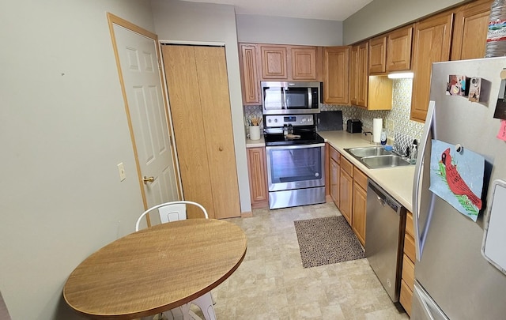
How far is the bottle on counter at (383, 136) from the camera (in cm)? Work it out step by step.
Edges: (384, 129), (383, 145)
Physical span ≈ 18.2 cm
Span in pixels = √((384 - 383)² + (145 - 129)²) = 16 px
Focal length ≈ 240 px
Depth = focal length · physical span / span in pixels = 240 · 18.2 / 16 = 273.0 cm
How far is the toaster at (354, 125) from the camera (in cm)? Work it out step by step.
Edges: (346, 126), (362, 126)
Physical span ≈ 23.0 cm
Span in pixels = 362 - 346 = 16 px
Depth = focal length · physical span / span in pixels = 240 · 23.0 / 16 = 345.0 cm
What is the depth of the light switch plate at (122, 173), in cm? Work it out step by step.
Edges: (120, 162), (123, 180)
Physical span ≈ 12.2 cm
Span in pixels = √((123 - 120)² + (180 - 162)²) = 18 px
Depth = focal length · physical span / span in pixels = 240 · 12.2 / 18 = 162.7 cm
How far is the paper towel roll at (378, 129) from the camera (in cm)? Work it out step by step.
Edges: (377, 118), (377, 143)
Physical span ≈ 30.5 cm
Span in pixels = 143 - 118 = 25 px
Depth = focal length · physical span / span in pixels = 240 · 30.5 / 25 = 292.8 cm
